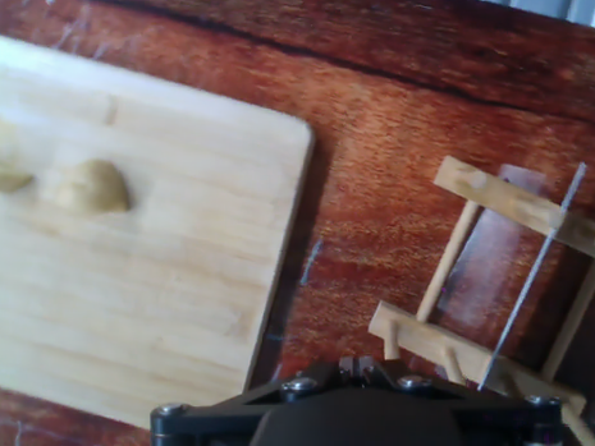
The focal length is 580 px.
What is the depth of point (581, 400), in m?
0.399
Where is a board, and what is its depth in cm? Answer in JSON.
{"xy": [113, 300], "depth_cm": 39.4}
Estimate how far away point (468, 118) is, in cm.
39.9
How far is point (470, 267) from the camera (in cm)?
40.6
